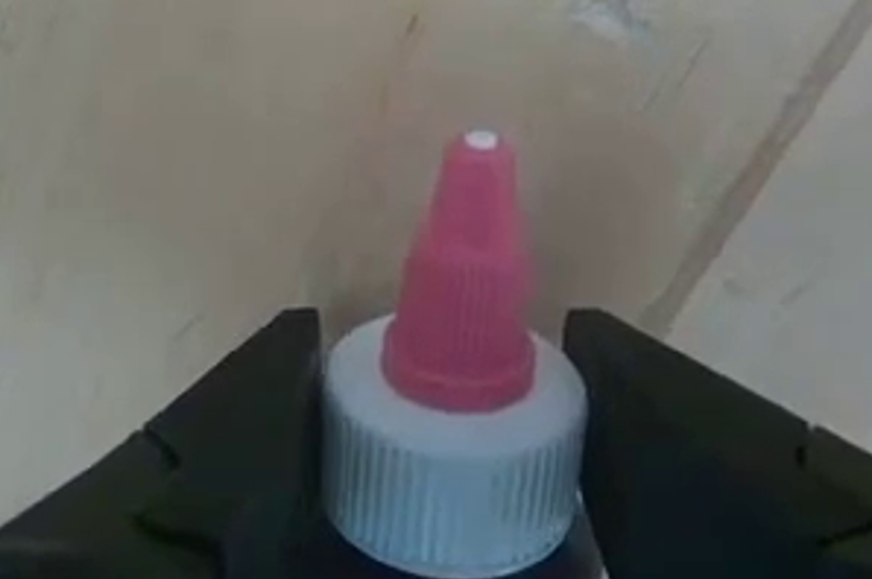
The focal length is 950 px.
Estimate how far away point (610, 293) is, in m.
0.113
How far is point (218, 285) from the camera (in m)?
0.112
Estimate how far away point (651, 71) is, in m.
0.103
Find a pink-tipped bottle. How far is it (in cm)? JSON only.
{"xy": [457, 308], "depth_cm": 9.0}
